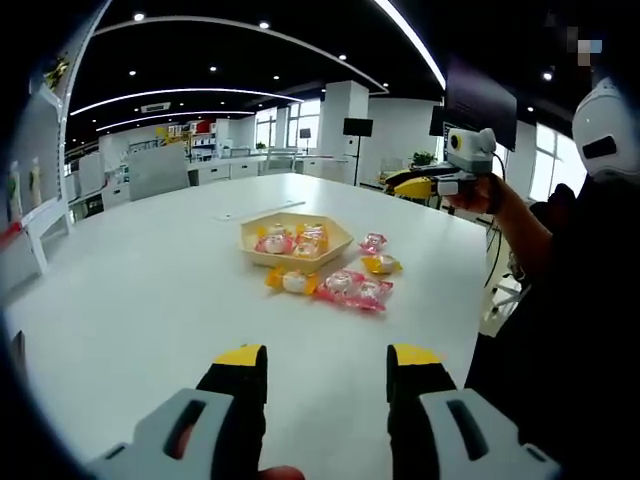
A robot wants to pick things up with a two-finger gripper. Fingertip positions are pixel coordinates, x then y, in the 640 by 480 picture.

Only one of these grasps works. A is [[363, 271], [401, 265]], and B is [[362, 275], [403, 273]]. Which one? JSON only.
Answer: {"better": "A", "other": "slips"}

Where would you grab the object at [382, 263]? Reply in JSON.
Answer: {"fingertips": [[360, 256], [382, 281]]}

